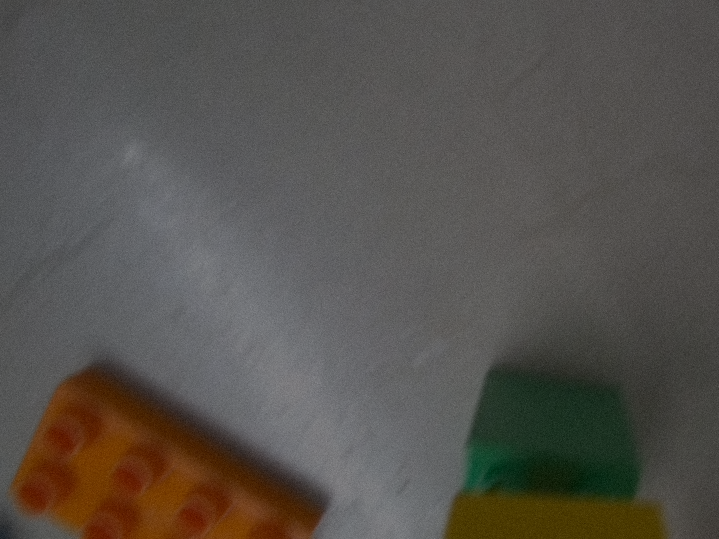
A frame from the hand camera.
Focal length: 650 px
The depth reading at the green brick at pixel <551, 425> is 0.123 meters.
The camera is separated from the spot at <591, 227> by 0.137 meters.
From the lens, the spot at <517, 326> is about 0.145 meters away.
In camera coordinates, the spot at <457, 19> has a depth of 0.138 meters.
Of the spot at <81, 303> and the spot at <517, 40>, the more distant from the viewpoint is the spot at <81, 303>.
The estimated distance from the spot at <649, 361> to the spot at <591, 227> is 0.032 meters.
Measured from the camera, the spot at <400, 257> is 0.150 meters away.
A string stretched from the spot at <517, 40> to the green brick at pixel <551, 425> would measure 0.074 meters.
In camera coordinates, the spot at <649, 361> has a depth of 0.138 meters.
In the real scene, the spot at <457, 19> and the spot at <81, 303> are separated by 0.105 meters, point to point.
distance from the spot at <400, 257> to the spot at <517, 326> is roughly 0.030 meters
